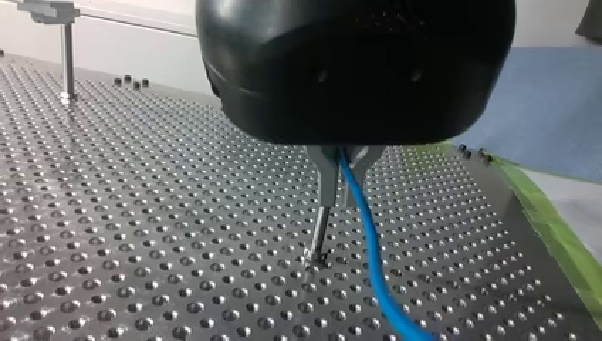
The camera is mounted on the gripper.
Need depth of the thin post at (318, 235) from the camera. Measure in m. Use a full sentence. The thin post at (318, 235) has a depth from the camera of 0.300m.
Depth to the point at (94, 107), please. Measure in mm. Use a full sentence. From where the picture was taken, the point at (94, 107) is about 527mm away.
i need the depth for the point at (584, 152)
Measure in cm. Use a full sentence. From the lens, the point at (584, 152) is about 79.7cm away.
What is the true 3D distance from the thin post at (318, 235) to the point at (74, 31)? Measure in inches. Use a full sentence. The distance from the thin post at (318, 235) to the point at (74, 31) is 43.7in.
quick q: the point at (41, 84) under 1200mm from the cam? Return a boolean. True
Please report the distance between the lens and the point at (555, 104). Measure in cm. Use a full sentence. The z-distance from the camera to the point at (555, 104) is 89.1cm.
